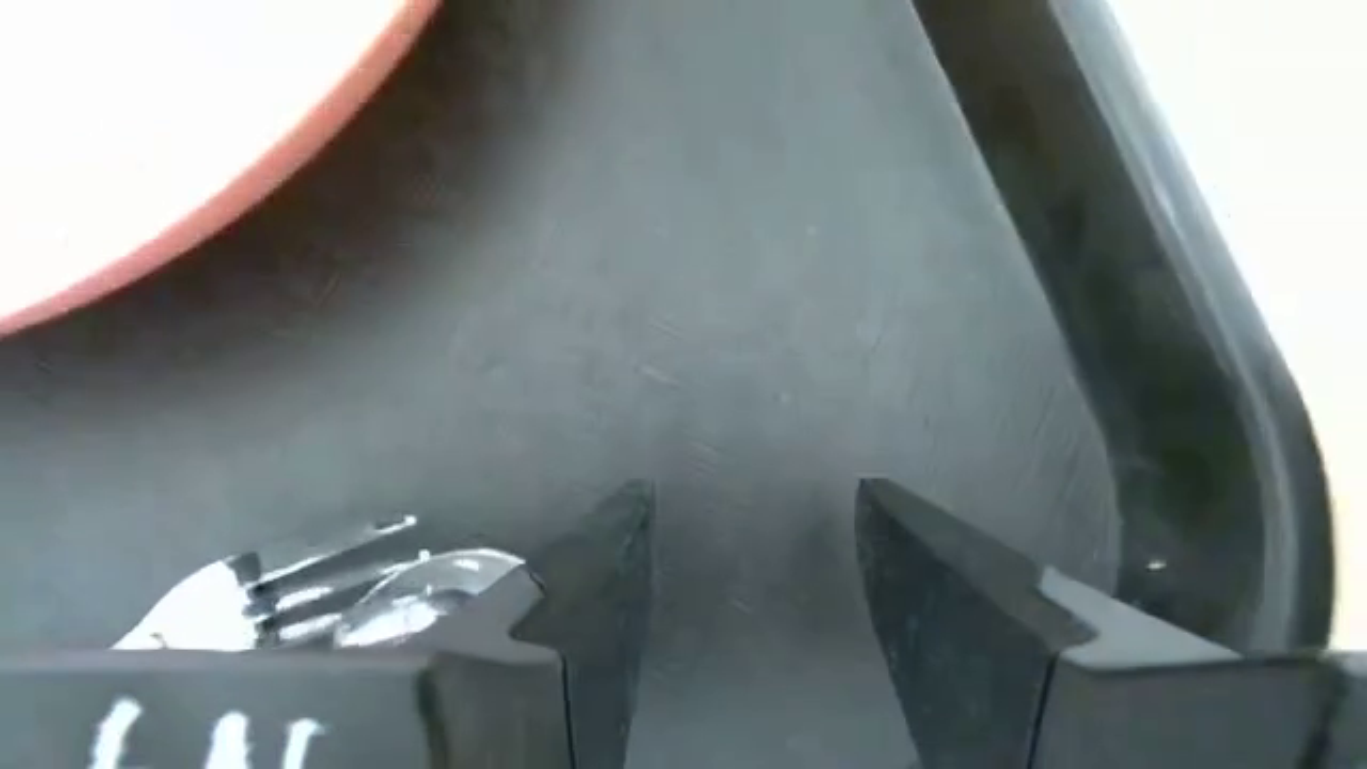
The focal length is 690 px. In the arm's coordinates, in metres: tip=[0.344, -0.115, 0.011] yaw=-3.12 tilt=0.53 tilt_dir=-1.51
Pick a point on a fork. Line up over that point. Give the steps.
Fork: at (268, 599)
Going straight down, the gripper lands at: (747, 504)
Offset right in the image ≈ -0.084 m
Offset up in the image ≈ -0.016 m
Image right, in the arm's axes = (cos(yaw), sin(yaw)) = (cos(-3.12), sin(-3.12)) = (-1.000, -0.022)
Image up, in the arm's axes = (-sin(yaw), cos(yaw)) = (0.022, -1.000)
Move = offset right * image right + offset up * image up = -0.084 * (-1.000, -0.022) + (-0.016) * (0.022, -1.000) = (0.084, 0.018) m
Target = tip + move = (0.344, -0.115) + (0.084, 0.018) = (0.428, -0.097) m
Length of the move = sqrt(0.084^2 + 0.018^2) = 0.086 m
Lined up before the move (within 0.02 m)? 0.086 >= 0.02, so no
